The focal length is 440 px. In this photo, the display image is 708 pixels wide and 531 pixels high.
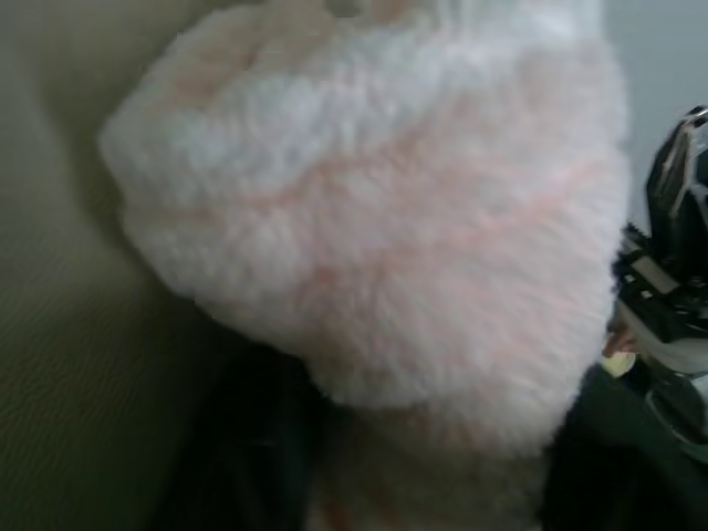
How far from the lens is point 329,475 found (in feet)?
0.225

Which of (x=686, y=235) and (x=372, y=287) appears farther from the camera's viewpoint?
(x=686, y=235)

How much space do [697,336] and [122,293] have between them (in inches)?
7.83

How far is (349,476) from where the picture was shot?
0.069 m

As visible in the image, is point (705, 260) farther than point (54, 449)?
Yes

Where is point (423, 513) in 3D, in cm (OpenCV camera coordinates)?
(1.1, 3.8, 6.8)

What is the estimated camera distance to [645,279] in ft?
0.551

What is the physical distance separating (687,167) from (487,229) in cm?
11.8

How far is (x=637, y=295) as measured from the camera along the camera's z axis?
0.571 feet

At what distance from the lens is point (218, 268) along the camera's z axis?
0.058 meters

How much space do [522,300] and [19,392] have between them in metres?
0.079

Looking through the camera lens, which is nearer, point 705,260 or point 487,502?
point 487,502

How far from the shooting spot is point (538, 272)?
58 mm

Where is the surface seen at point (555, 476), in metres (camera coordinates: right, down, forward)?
(0.029, 0.029, 0.061)

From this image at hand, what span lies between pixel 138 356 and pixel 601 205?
0.071 m

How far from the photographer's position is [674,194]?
0.459 feet

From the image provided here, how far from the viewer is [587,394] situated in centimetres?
6.0

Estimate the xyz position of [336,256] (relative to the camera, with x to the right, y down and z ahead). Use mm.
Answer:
(-2, -2, 56)

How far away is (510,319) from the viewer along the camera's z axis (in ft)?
0.189

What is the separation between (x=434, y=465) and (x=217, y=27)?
0.239 ft
